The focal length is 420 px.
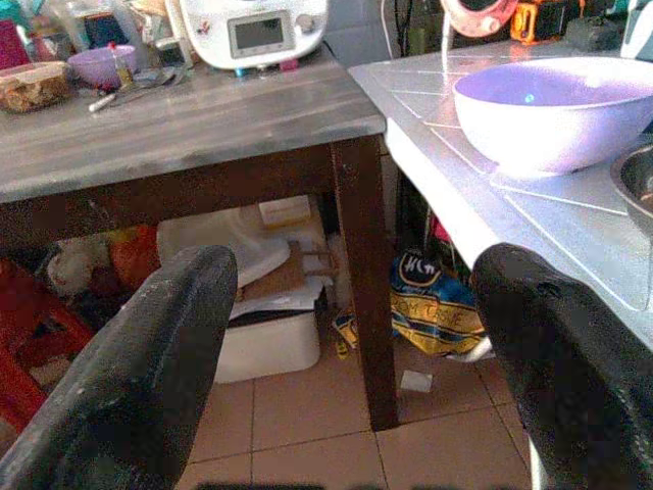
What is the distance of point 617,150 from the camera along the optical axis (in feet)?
0.901

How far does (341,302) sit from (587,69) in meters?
0.776

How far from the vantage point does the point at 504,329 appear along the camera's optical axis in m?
0.086

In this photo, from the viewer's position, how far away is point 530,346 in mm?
75

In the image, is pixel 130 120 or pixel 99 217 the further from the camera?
pixel 130 120

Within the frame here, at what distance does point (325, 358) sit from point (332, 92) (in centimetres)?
71.1

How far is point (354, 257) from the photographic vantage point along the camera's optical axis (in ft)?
2.018

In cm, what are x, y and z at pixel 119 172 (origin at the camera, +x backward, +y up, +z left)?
(-47.2, 8.1, 23.8)

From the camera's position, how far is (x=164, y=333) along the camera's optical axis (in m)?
0.064

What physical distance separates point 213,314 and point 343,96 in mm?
546

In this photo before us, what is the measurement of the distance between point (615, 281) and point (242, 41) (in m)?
0.755

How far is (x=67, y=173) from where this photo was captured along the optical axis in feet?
1.573

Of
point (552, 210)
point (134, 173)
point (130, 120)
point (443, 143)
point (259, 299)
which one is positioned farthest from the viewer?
point (259, 299)

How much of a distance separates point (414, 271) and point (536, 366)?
910mm

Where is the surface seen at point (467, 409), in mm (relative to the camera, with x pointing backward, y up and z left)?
(-928, -371, -309)

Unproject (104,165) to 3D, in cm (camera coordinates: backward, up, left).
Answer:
(-48.1, 9.0, 26.1)

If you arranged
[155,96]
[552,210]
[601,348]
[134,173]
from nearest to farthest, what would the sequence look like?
[601,348] < [552,210] < [134,173] < [155,96]

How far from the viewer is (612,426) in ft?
0.187

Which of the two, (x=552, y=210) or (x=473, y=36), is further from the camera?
(x=473, y=36)

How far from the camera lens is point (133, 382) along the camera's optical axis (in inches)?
2.26

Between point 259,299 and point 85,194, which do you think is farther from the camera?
point 259,299

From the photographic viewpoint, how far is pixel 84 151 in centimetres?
53.6

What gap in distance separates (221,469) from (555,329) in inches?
38.96
